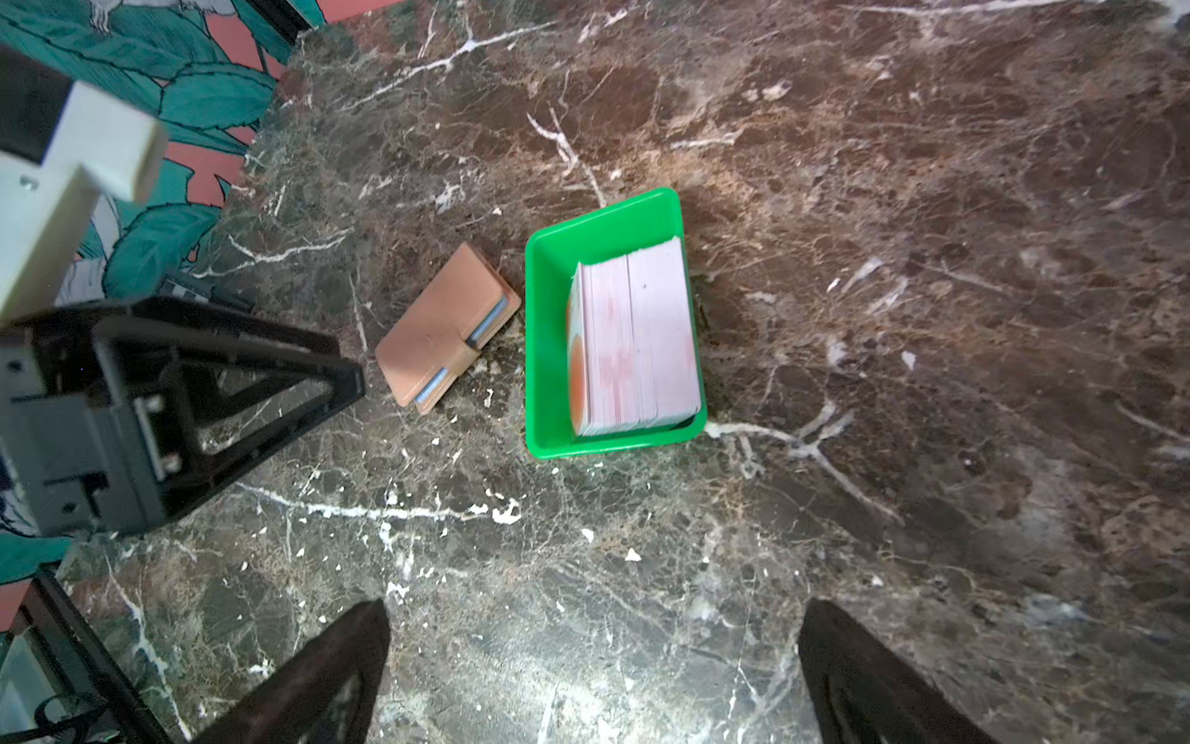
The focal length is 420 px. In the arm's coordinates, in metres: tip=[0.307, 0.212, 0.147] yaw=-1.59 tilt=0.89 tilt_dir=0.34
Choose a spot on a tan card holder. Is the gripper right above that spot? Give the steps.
Tan card holder: pixel (468, 301)
Going straight down, the gripper lands at: (697, 581)
Offset right in the picture: about -0.137 m
Offset up in the picture: about 0.162 m
Picture right, in the arm's axes = (cos(yaw), sin(yaw)) = (cos(-1.59), sin(-1.59)) = (-0.019, -1.000)
Picture up, in the arm's axes = (-sin(yaw), cos(yaw)) = (1.000, -0.019)
Move = offset right * picture right + offset up * picture up = -0.137 * (-0.019, -1.000) + 0.162 * (1.000, -0.019) = (0.165, 0.134) m
Goal = tip + move = (0.307, 0.212) + (0.165, 0.134) = (0.472, 0.346) m
Length of the move = sqrt(0.165^2 + 0.134^2) = 0.213 m
Lined up (within 0.02 m)? 0.213 >= 0.02, so no
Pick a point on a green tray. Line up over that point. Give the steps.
Green tray: pixel (638, 223)
Going straight down, the gripper lands at: (697, 581)
Offset right in the picture: about -0.012 m
Offset up in the picture: about 0.179 m
Picture right, in the arm's axes = (cos(yaw), sin(yaw)) = (cos(-1.59), sin(-1.59)) = (-0.019, -1.000)
Picture up, in the arm's axes = (-sin(yaw), cos(yaw)) = (1.000, -0.019)
Move = offset right * picture right + offset up * picture up = -0.012 * (-0.019, -1.000) + 0.179 * (1.000, -0.019) = (0.179, 0.009) m
Goal = tip + move = (0.307, 0.212) + (0.179, 0.009) = (0.486, 0.221) m
Length of the move = sqrt(0.179^2 + 0.009^2) = 0.179 m
Lined up to begin with (within 0.02 m)? 0.179 >= 0.02, so no
